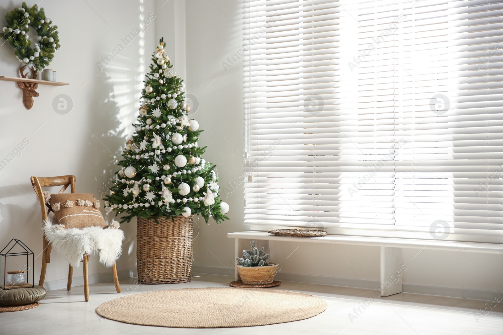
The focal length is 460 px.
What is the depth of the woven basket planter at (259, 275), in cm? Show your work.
Opposite edges: (236, 266), (278, 265)
True size ≈ 36.3 cm
Size in the image = sqrt((278 - 236)^2 + (266 - 265)^2) = 42 px
Depth = focal length * true size / size in the image = 460 * 36.3 / 42 = 397.6 cm
